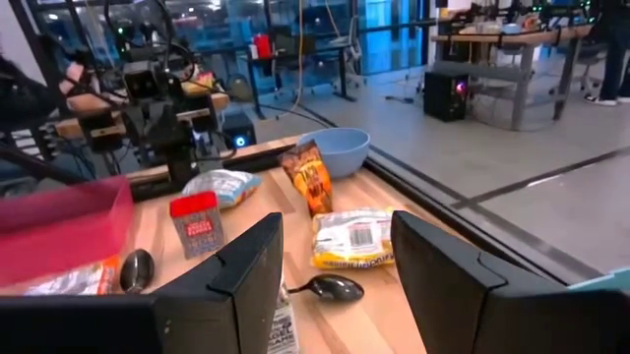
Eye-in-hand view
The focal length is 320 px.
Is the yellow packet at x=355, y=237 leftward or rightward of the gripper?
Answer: right
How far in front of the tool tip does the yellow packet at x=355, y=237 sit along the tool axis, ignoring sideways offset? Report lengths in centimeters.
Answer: 27.5
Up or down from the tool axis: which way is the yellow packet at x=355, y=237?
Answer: down
